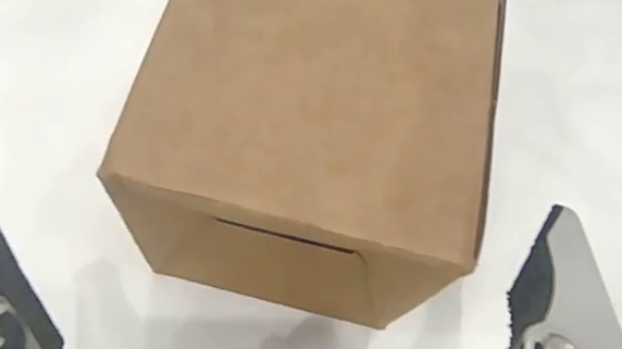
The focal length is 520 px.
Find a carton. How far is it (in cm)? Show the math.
Location: (311, 136)
Edges: (144, 60), (492, 144)
Apparent size = √((492 - 144)² + (144 - 60)²) = 358 px
Physical size ≈ 7.9 cm
Distance from the camera = focal length × physical size / apparent size = 520 × 7.9 / 358 = 11.5 cm
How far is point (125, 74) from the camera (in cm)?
21.0
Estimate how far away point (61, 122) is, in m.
0.199
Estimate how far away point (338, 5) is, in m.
0.127
